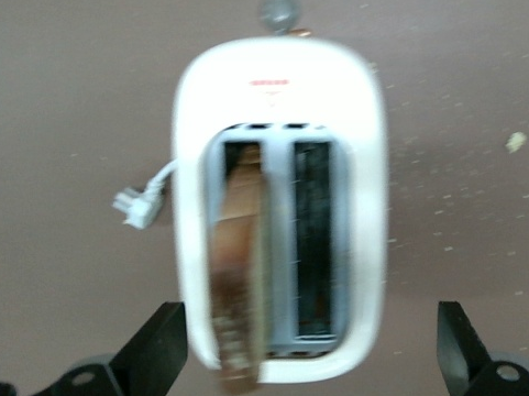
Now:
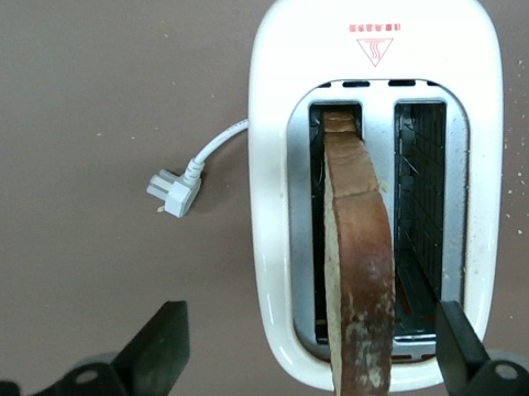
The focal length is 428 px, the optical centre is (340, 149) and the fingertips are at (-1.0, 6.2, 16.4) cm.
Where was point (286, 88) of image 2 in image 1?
[202, 129]
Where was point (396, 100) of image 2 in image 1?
[294, 139]
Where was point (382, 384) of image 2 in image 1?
[247, 366]
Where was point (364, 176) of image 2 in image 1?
[248, 203]
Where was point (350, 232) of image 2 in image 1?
[222, 247]
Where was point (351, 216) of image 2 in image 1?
[225, 234]
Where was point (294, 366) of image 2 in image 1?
[209, 357]
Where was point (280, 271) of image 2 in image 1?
[199, 277]
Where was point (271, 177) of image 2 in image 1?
[190, 200]
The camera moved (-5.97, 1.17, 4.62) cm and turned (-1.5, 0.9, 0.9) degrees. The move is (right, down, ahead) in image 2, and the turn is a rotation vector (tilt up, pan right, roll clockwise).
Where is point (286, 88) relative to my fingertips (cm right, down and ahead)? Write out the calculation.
Same point in image 1: (202, 129)
Lens distortion: small
Corrected for the turn = (202, 129) rotated by (1.5, -0.9, -0.9) degrees = (194, 120)
Shift in x = 194 - 286 = -92 px
Pixels from centre = 194 - 340 = -146 px
Depth = (focal length · move right - pixels from centre · move ahead) / shift = (428 · (-5.97) - (-146) · 4.62) / (-92) = (-2555.16 - (-674.52)) / (-92) = -1880.64 / (-92) = 20.4 cm
Right of the camera = (x - centre x) · depth / focal length = (286 - 340) · 20.4 / 428 = -2.6 cm
Down from the camera = (y - centre y) · depth / focal length = (88 - 149) · 20.4 / 428 = -2.9 cm
From the fingertips = (right, down, depth) - fingertips = (-2.6, -2.9, 20.4) - (-1.0, 6.2, 16.4) = (-1.6, -9.1, 4.0) cm
Is that point where the fingertips would close? no
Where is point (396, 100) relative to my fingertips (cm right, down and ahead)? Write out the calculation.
Same point in image 1: (294, 139)
Lens distortion: small
Corrected for the turn = (294, 139) rotated by (1.5, -0.9, -0.9) degrees = (287, 129)
Shift in x = 287 - 396 = -109 px
Pixels from centre = 287 - 340 = -53 px
Depth = (focal length · move right - pixels from centre · move ahead) / shift = (428 · (-5.97) - (-53) · 4.62) / (-109) = (-2555.16 - (-244.86)) / (-109) = -2310.3 / (-109) = 21.2 cm
Right of the camera = (x - centre x) · depth / focal length = (396 - 340) · 21.2 / 428 = 2.8 cm
Down from the camera = (y - centre y) · depth / focal length = (100 - 149) · 21.2 / 428 = -2.4 cm
From the fingertips = (right, down, depth) - fingertips = (2.8, -2.4, 21.2) - (-1.0, 6.2, 16.4) = (3.8, -8.6, 4.8) cm
Is that point where the fingertips would close? no
